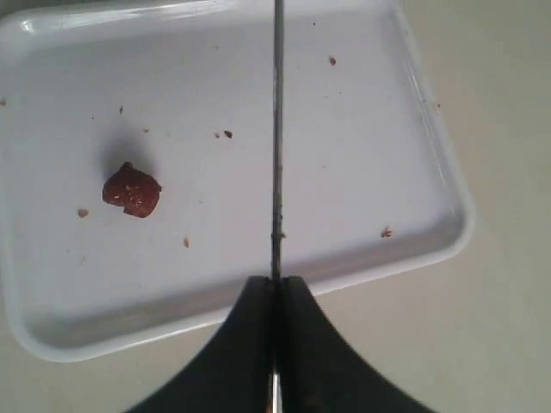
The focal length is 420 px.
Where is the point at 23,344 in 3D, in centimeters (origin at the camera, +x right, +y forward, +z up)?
(-11.8, 20.3, -7.3)

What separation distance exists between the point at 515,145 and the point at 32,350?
0.31 metres

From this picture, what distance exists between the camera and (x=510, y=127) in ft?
0.95

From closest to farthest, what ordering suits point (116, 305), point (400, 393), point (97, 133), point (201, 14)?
point (400, 393) → point (116, 305) → point (97, 133) → point (201, 14)

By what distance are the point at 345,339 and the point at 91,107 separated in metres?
0.19

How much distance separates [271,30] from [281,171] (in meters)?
0.10

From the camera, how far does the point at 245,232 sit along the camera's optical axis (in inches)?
9.43

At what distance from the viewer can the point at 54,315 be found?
21.3 cm

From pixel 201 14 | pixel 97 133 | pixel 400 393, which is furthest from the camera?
pixel 201 14

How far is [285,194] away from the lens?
249 millimetres

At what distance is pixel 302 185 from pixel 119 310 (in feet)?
0.40

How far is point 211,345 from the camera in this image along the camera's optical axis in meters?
0.08

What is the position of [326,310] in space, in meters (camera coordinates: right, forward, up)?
(0.029, 0.237, -0.067)

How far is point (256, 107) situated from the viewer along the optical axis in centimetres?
26.0

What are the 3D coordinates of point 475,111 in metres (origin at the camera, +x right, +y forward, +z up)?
(0.135, 0.287, 0.053)

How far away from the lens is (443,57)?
0.29 m

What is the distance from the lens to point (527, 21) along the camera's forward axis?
1.036 feet

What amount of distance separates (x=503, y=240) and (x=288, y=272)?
0.14m

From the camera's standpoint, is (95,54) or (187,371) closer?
(187,371)

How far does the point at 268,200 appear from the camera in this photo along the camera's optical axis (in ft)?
0.81

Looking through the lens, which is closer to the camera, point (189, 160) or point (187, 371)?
point (187, 371)

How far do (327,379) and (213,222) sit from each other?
17.4 centimetres

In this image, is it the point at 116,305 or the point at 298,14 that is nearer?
the point at 116,305
